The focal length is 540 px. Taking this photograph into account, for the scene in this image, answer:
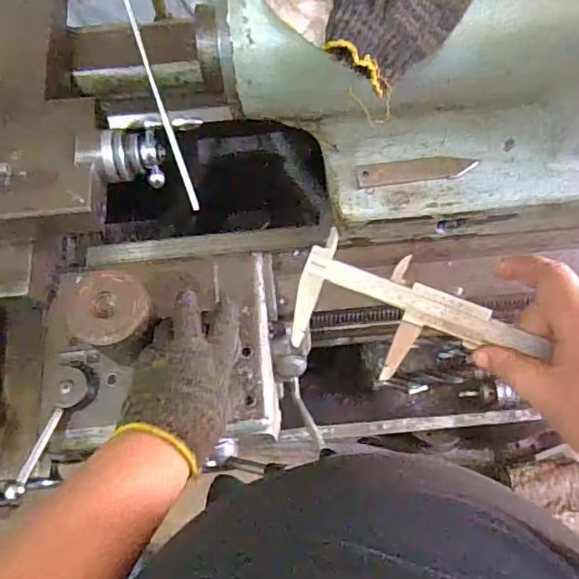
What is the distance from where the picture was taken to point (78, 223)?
26.82 inches

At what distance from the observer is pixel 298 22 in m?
0.456

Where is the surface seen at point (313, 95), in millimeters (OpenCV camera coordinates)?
(23, -183, 512)

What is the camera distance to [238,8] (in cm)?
46.3

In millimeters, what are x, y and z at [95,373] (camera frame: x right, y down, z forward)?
(-213, 92, 596)

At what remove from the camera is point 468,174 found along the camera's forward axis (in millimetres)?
613

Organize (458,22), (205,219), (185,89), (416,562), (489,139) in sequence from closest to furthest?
(416,562), (458,22), (489,139), (185,89), (205,219)

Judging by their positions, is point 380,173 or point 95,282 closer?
point 95,282

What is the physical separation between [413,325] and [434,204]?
0.897 feet

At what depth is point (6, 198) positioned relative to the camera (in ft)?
1.800

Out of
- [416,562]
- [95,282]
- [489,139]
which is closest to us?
[416,562]

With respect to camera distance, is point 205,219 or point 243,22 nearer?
point 243,22

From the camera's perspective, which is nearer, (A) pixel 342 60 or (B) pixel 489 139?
(A) pixel 342 60

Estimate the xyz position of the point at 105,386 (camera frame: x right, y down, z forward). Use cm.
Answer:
(-20.2, 10.7, 59.5)

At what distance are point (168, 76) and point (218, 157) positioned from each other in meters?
0.138

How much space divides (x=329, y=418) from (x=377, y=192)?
0.504m

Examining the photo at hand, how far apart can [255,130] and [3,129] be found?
353 mm

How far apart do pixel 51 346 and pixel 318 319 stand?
329 mm

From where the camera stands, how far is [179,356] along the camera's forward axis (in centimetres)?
48.9

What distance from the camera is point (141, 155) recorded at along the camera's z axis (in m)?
0.566

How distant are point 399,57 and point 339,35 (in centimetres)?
5.7

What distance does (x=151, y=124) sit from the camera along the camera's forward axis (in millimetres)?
561

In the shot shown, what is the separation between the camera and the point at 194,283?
0.596 metres
